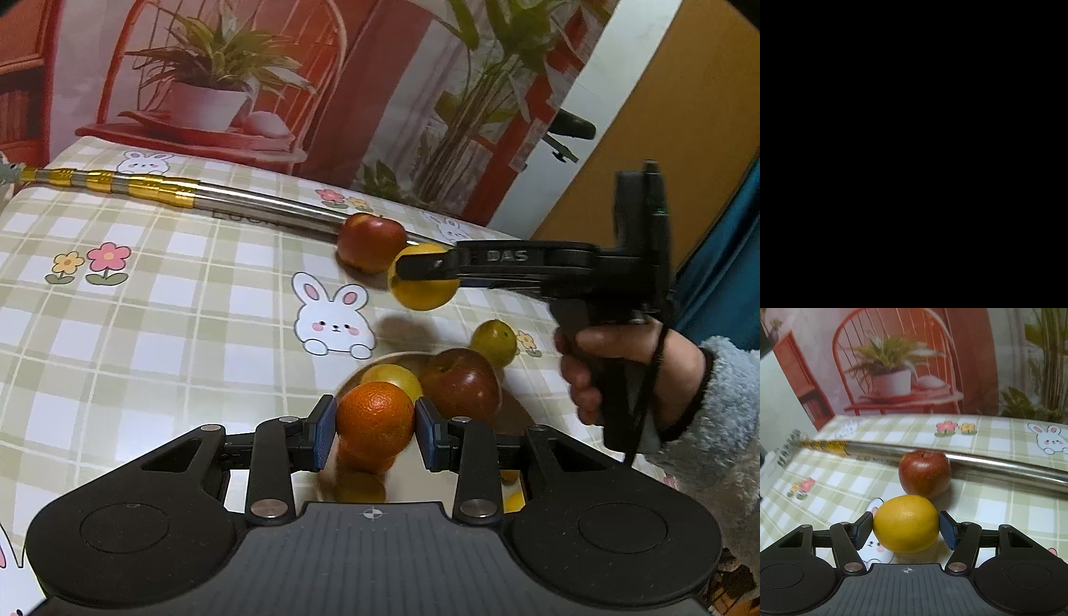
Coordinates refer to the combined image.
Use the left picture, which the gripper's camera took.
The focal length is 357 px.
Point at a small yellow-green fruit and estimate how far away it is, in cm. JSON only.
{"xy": [493, 335], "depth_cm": 31.8}
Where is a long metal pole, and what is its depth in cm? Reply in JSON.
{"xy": [191, 199], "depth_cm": 31.3}
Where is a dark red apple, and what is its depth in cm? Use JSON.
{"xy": [458, 386], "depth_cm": 22.4}
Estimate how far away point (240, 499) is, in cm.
16.7
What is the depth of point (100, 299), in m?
0.211
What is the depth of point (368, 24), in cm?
45.1
